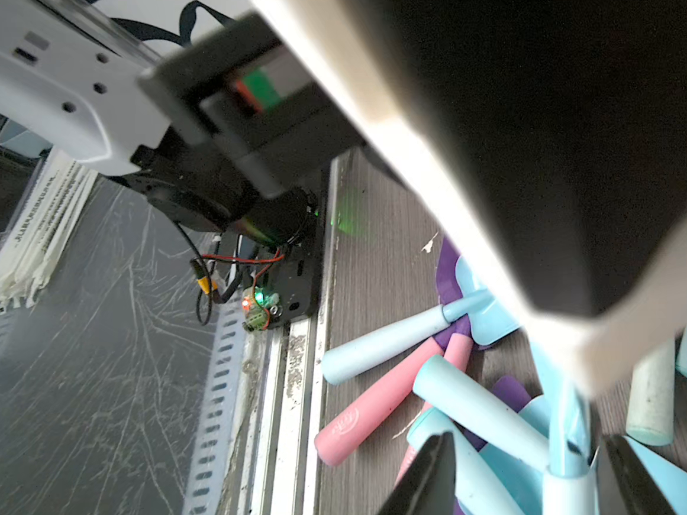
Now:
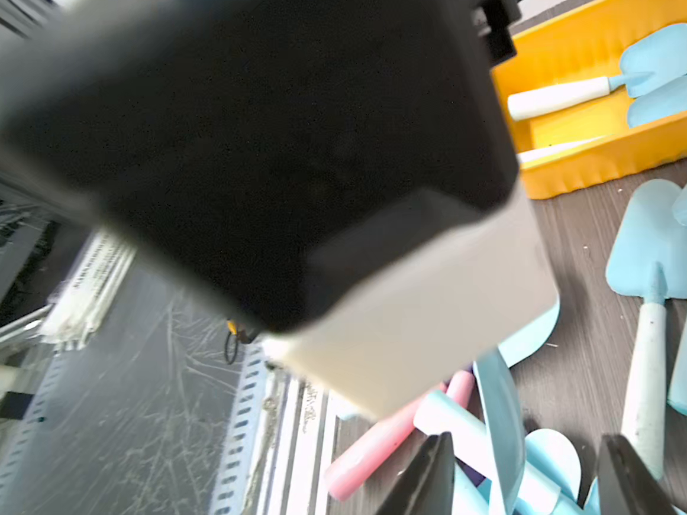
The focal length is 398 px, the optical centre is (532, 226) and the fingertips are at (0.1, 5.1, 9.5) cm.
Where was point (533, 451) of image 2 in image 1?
[537, 415]
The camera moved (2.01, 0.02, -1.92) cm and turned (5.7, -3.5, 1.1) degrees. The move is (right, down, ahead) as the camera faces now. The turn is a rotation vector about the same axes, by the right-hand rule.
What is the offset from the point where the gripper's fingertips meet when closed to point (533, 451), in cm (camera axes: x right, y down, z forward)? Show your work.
Match in image 1: (537, 415)
Lens distortion: small
With the camera's turn undone = (537, 415) rotated by (-5.7, 3.5, -1.1) degrees = (567, 466)
Shift in x = 567 - 533 = 34 px
Pixels from centre = 567 - 532 = 35 px
Depth = (focal length * move right - pixels from centre * move ahead) / shift = (398 * 2.01 - 35 * (-1.92)) / 34 = (799.98 - (-67.2)) / 34 = 867.18 / 34 = 25.5 cm
Right of the camera: about 0.1 cm
Down from the camera: about 13.5 cm
Offset = (right, down, depth) - fingertips = (0.1, 13.5, 25.5) - (0.1, 5.1, 9.5) = (0.0, 8.4, 16.0) cm
Between the fingers? no
